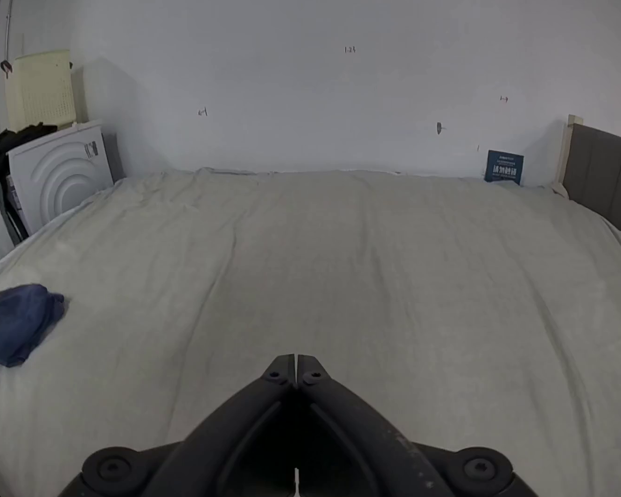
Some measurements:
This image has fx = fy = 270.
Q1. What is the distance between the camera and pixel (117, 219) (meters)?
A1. 0.631

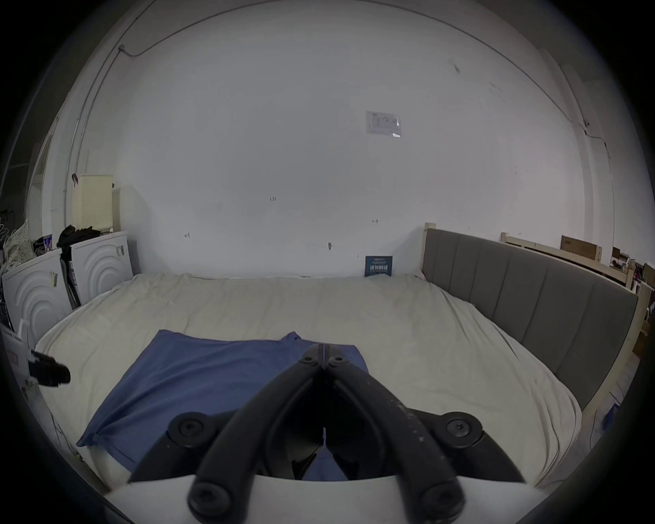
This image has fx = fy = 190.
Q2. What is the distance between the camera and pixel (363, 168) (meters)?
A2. 1.064

